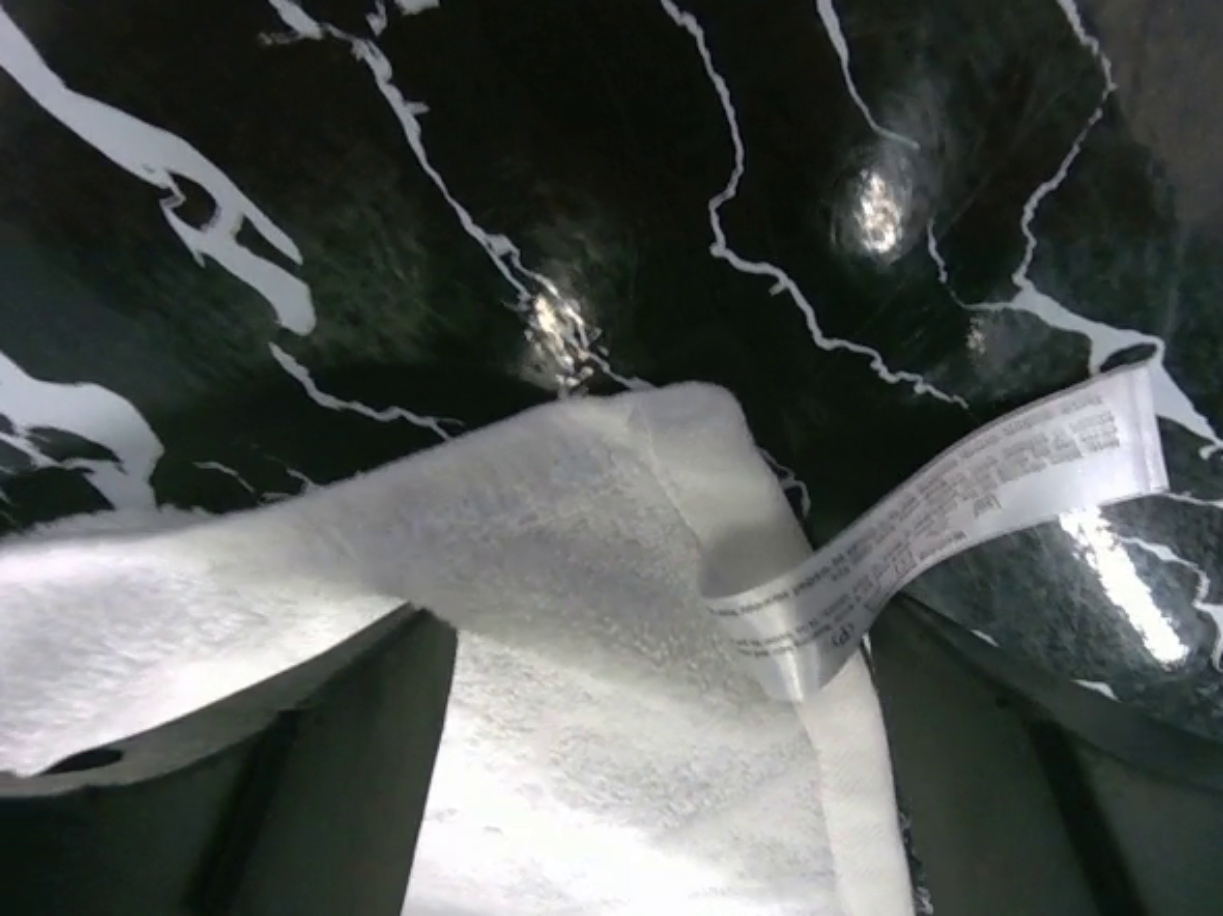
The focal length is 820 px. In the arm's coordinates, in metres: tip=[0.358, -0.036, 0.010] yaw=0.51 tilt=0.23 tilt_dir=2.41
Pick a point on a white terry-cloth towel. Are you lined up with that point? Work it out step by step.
White terry-cloth towel: pixel (647, 827)
Spot straight below the gripper: (661, 611)
Error right in the picture ≈ -0.006 m
Error up in the picture ≈ -0.074 m
Picture right, in the arm's axes = (cos(yaw), sin(yaw)) = (cos(0.51), sin(0.51)) = (0.873, 0.488)
Picture up, in the arm's axes = (-sin(yaw), cos(yaw)) = (-0.488, 0.873)
Move = error right × picture right + error up × picture up = -0.006 × (0.873, 0.488) + (-0.074) × (-0.488, 0.873) = (0.031, -0.068) m
New position = tip + move = (0.358, -0.036) + (0.031, -0.068) = (0.389, -0.104) m
Length of the move = √(0.031² + (-0.068)²) = 0.075 m
Lined up (within 0.02 m)? 0.075 ≥ 0.02, so no
